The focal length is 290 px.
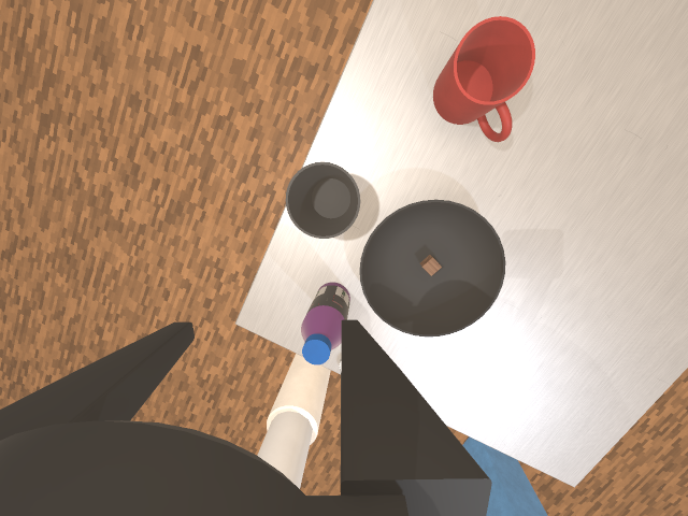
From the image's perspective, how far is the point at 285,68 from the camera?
3.727ft

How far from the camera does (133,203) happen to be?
1.32 meters

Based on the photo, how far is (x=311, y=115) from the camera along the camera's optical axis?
116.8 cm

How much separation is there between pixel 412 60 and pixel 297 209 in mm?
239

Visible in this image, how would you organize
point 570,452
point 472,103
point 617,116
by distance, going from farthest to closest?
point 570,452
point 617,116
point 472,103

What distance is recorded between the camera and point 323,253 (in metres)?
0.44

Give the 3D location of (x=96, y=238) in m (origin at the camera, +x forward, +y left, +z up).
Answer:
(1.372, 1.159, 0.093)

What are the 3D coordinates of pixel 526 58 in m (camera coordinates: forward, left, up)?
(0.291, -0.181, 0.198)

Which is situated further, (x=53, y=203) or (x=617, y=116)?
(x=53, y=203)

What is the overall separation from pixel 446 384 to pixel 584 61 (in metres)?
0.48

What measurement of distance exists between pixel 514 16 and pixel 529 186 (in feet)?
0.67

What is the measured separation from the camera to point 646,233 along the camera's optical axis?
0.40m

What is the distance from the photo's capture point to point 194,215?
4.286 ft

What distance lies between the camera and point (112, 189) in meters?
1.31

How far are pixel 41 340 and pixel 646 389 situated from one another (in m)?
2.33

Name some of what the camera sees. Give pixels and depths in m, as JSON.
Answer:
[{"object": "mug", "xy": [486, 74], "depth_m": 0.367}, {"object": "bottle", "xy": [325, 323], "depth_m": 0.335}, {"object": "cup", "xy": [323, 200], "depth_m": 0.420}, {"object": "bowl", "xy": [449, 286], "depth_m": 0.434}, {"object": "cube", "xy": [430, 264], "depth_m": 0.410}]

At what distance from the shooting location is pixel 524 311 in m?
0.44

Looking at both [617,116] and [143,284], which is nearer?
[617,116]
